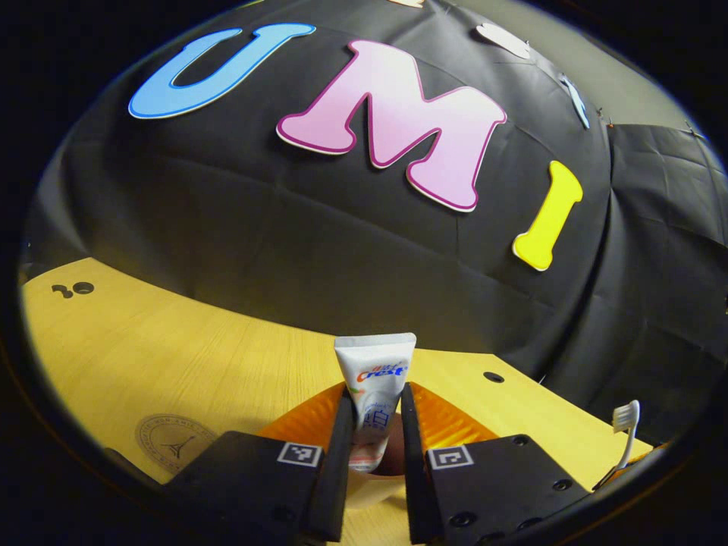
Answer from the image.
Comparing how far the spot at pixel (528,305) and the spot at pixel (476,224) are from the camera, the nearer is the spot at pixel (476,224).
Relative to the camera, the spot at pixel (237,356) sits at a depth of 29.0 centimetres.
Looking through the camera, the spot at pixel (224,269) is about 35.9 centimetres away.
